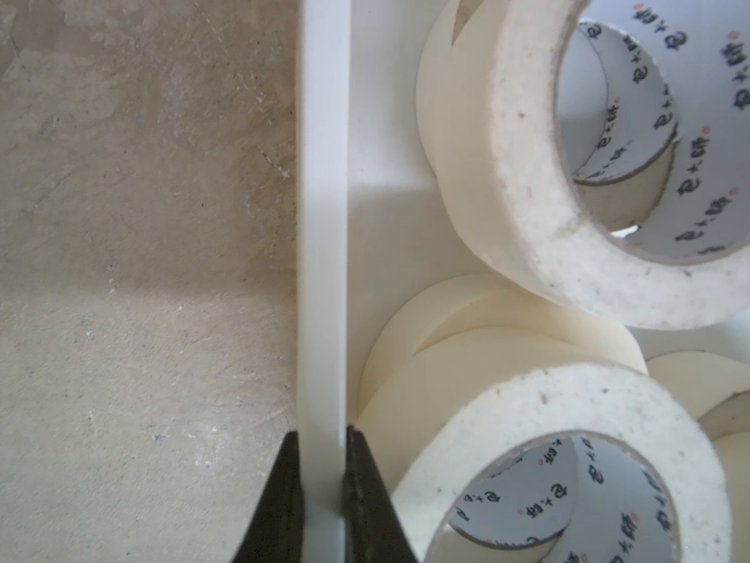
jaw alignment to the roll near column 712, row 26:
Right: 0.122 metres, up: 0.097 metres.
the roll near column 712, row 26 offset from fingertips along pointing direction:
0.068 metres.
